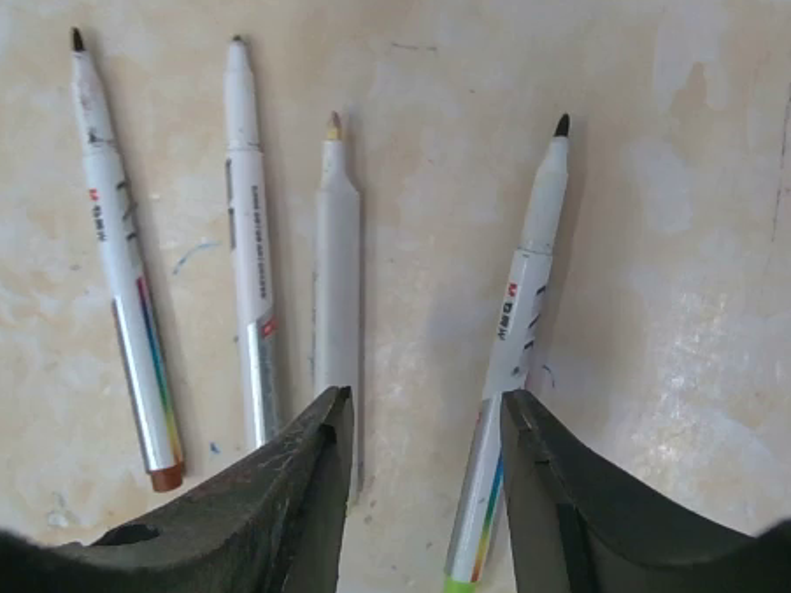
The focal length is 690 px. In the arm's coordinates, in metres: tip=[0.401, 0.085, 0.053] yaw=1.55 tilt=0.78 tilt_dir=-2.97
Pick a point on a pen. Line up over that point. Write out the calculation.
Pen: at (520, 316)
Going straight down, the gripper lands at: (459, 362)
Gap right in the image ≈ 0.016 m
Gap up in the image ≈ 0.013 m
Image right, in the arm's axes = (cos(yaw), sin(yaw)) = (cos(1.55), sin(1.55)) = (0.021, 1.000)
Image up, in the arm's axes = (-sin(yaw), cos(yaw)) = (-1.000, 0.021)
Move = gap right × image right + gap up × image up = 0.016 × (0.021, 1.000) + 0.013 × (-1.000, 0.021) = (-0.013, 0.016) m
Target = tip + move = (0.401, 0.085) + (-0.013, 0.016) = (0.388, 0.101) m
Distance to move = √((-0.013)² + 0.016²) = 0.021 m
Lined up to begin with (within 0.02 m)? 0.021 ≥ 0.02, so no
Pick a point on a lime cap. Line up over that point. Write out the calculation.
Lime cap: at (456, 590)
Going straight down, the gripper lands at: (459, 362)
Gap right in the image ≈ -0.001 m
Gap up in the image ≈ -0.068 m
Image right, in the arm's axes = (cos(yaw), sin(yaw)) = (cos(1.55), sin(1.55)) = (0.021, 1.000)
Image up, in the arm's axes = (-sin(yaw), cos(yaw)) = (-1.000, 0.021)
Move = gap right × image right + gap up × image up = -0.001 × (0.021, 1.000) + (-0.068) × (-1.000, 0.021) = (0.068, -0.002) m
Target = tip + move = (0.401, 0.085) + (0.068, -0.002) = (0.469, 0.083) m
Distance to move = √(0.068² + (-0.002)²) = 0.068 m
Lined up to begin with (within 0.02 m)? 0.068 ≥ 0.02, so no
